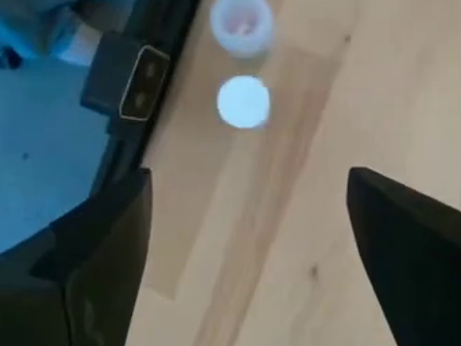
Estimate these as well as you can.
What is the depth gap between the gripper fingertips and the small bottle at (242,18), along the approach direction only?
~13.3 cm
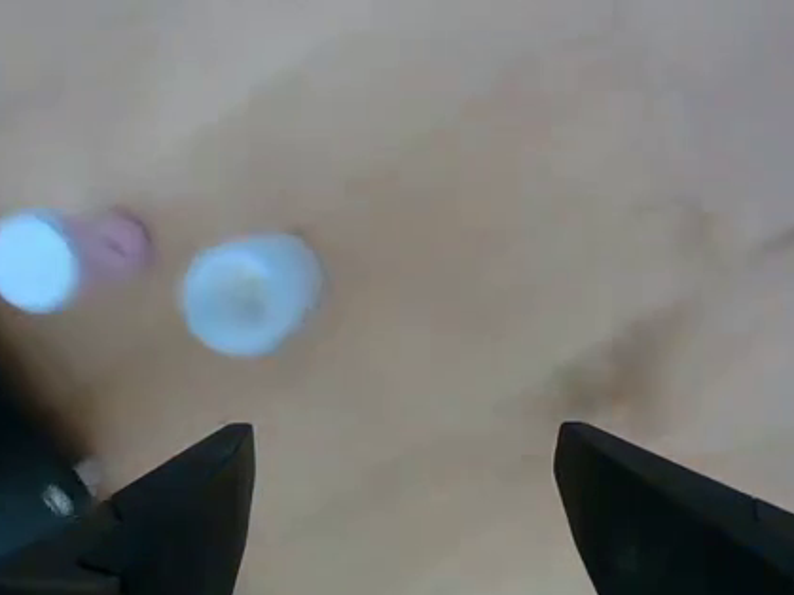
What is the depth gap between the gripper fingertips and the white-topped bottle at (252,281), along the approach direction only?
~7.4 cm
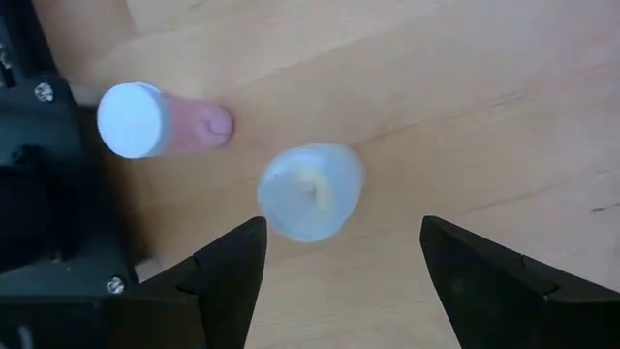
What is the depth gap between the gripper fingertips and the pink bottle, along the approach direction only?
~1.4 cm
